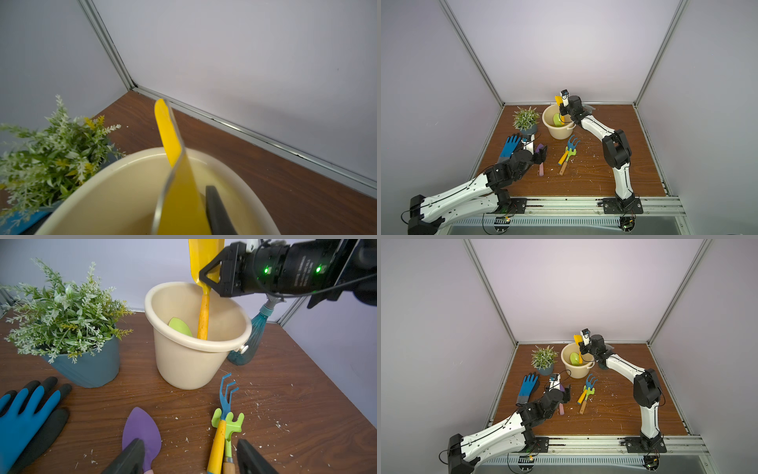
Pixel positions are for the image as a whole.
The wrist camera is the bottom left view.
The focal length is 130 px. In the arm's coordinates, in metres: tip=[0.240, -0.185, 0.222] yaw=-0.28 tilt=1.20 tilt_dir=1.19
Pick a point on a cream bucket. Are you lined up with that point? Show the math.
Cream bucket: pixel (183, 365)
Spot straight below the gripper: (161, 469)
Error right in the picture ≈ 0.014 m
Error up in the picture ≈ 0.150 m
Picture right, in the arm's axes = (cos(yaw), sin(yaw)) = (cos(-0.28), sin(-0.28)) = (0.961, -0.276)
Picture up, in the arm's axes = (-sin(yaw), cos(yaw)) = (0.276, 0.961)
Move = error right * picture right + error up * picture up = 0.014 * (0.961, -0.276) + 0.150 * (0.276, 0.961) = (0.055, 0.140) m
Goal = tip + move = (0.240, -0.185) + (0.055, 0.140) = (0.295, -0.045) m
Length of the move = sqrt(0.055^2 + 0.140^2) = 0.150 m
Lined up (within 0.02 m)? 0.150 >= 0.02, so no
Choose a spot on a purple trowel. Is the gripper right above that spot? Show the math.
Purple trowel: pixel (140, 428)
Spot straight below the gripper: (161, 469)
Error right in the picture ≈ -0.051 m
Error up in the picture ≈ 0.062 m
Picture right, in the arm's axes = (cos(yaw), sin(yaw)) = (cos(-0.28), sin(-0.28)) = (0.961, -0.276)
Picture up, in the arm's axes = (-sin(yaw), cos(yaw)) = (0.276, 0.961)
Move = error right * picture right + error up * picture up = -0.051 * (0.961, -0.276) + 0.062 * (0.276, 0.961) = (-0.032, 0.074) m
Goal = tip + move = (0.240, -0.185) + (-0.032, 0.074) = (0.208, -0.111) m
Length of the move = sqrt((-0.032)^2 + 0.074^2) = 0.081 m
Lined up (within 0.02 m)? 0.081 >= 0.02, so no
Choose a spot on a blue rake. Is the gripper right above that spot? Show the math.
Blue rake: pixel (223, 398)
Spot straight below the gripper: (161, 469)
Error right in the picture ≈ 0.133 m
Error up in the picture ≈ 0.134 m
Picture right, in the arm's axes = (cos(yaw), sin(yaw)) = (cos(-0.28), sin(-0.28)) = (0.961, -0.276)
Picture up, in the arm's axes = (-sin(yaw), cos(yaw)) = (0.276, 0.961)
Move = error right * picture right + error up * picture up = 0.133 * (0.961, -0.276) + 0.134 * (0.276, 0.961) = (0.165, 0.092) m
Goal = tip + move = (0.240, -0.185) + (0.165, 0.092) = (0.405, -0.093) m
Length of the move = sqrt(0.165^2 + 0.092^2) = 0.189 m
Lined up (within 0.02 m)? 0.189 >= 0.02, so no
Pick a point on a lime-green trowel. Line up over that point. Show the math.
Lime-green trowel: pixel (179, 325)
Spot straight below the gripper: (161, 469)
Error right in the picture ≈ 0.000 m
Error up in the picture ≈ 0.283 m
Picture right, in the arm's axes = (cos(yaw), sin(yaw)) = (cos(-0.28), sin(-0.28)) = (0.961, -0.276)
Picture up, in the arm's axes = (-sin(yaw), cos(yaw)) = (0.276, 0.961)
Move = error right * picture right + error up * picture up = 0.000 * (0.961, -0.276) + 0.283 * (0.276, 0.961) = (0.078, 0.272) m
Goal = tip + move = (0.240, -0.185) + (0.078, 0.272) = (0.318, 0.087) m
Length of the move = sqrt(0.078^2 + 0.272^2) = 0.283 m
Lined up to begin with (within 0.02 m)? 0.283 >= 0.02, so no
